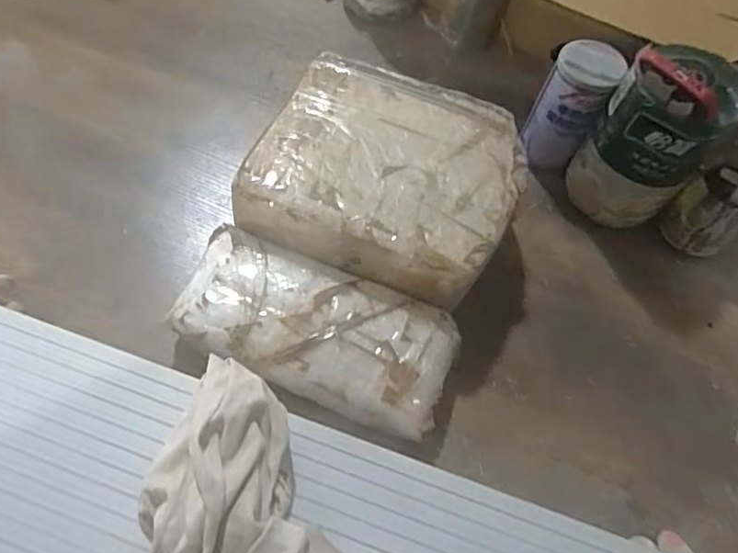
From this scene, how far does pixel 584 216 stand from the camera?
612 millimetres

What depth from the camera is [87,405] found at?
376mm

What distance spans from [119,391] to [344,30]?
1.814 ft

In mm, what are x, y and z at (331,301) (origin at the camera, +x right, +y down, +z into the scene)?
(-32, 21, 464)

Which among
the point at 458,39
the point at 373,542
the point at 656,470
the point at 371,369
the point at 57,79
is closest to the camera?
the point at 373,542

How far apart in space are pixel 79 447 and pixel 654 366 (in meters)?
0.494

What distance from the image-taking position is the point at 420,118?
52.7cm

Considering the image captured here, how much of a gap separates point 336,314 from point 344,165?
131 millimetres

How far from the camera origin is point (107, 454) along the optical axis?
360mm

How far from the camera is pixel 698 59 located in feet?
1.743

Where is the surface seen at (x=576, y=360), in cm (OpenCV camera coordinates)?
(19.2, 7.8, 53.8)

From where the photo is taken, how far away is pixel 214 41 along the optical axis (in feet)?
2.311

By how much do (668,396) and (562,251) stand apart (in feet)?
0.545

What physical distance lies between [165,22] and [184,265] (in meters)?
0.372

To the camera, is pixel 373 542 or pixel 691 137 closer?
pixel 373 542

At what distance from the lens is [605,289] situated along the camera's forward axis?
1.901 feet

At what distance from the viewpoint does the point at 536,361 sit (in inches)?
20.95

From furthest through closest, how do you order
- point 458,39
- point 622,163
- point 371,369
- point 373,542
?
point 458,39 > point 622,163 > point 371,369 > point 373,542

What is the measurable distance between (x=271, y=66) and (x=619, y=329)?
0.487 meters

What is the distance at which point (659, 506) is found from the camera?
0.475m

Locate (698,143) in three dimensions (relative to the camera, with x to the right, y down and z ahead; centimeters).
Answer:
(27.6, -11.2, 49.9)

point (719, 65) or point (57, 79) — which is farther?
point (57, 79)

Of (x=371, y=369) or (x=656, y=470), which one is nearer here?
(x=371, y=369)
